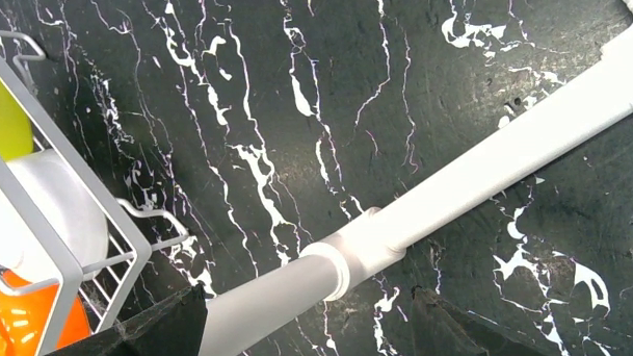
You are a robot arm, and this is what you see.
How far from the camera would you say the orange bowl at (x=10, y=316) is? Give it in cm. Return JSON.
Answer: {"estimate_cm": 36.9}
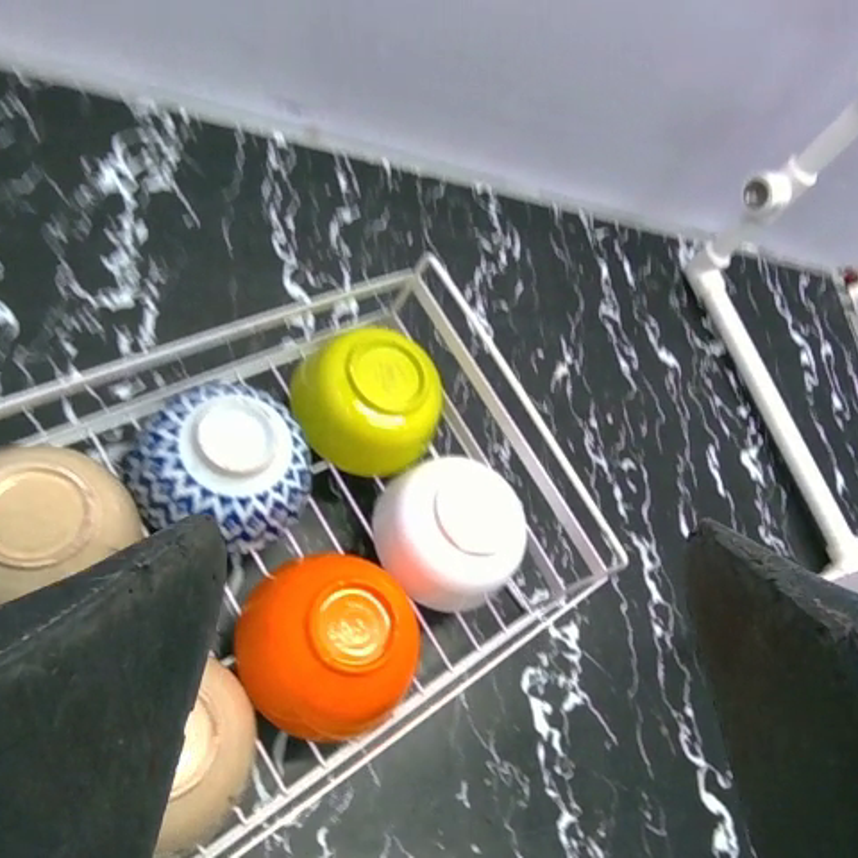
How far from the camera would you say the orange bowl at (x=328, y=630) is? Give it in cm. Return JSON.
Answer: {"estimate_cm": 43.8}
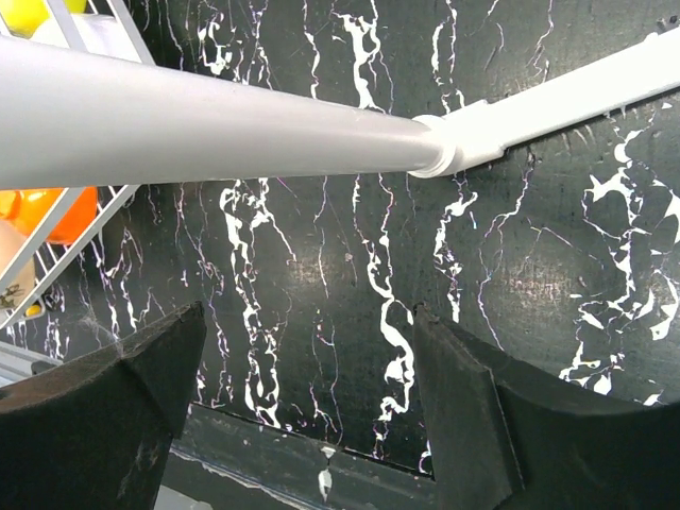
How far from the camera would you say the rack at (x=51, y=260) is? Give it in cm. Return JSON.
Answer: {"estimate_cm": 48.6}
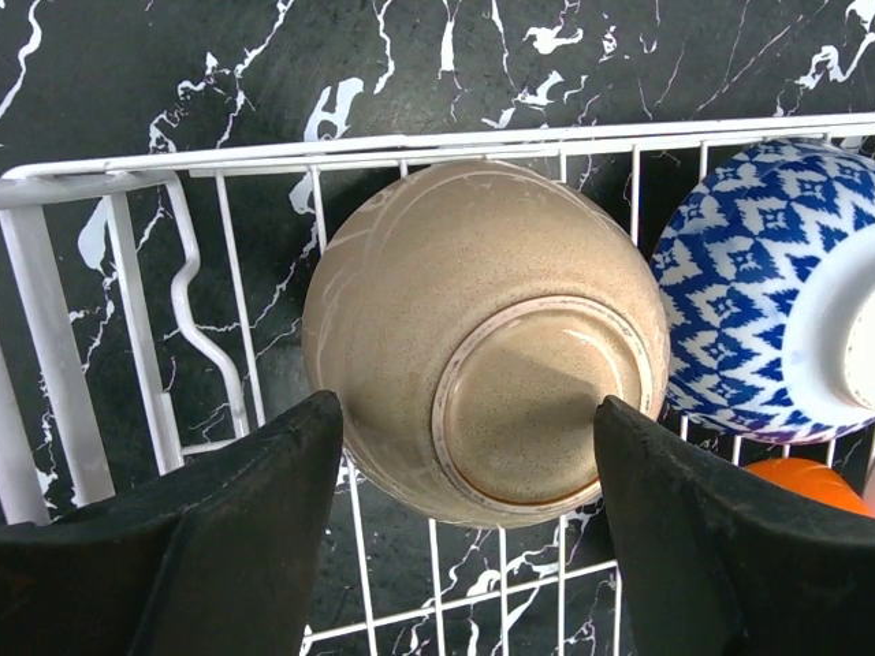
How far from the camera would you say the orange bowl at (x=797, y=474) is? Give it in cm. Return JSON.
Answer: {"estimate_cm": 24.8}
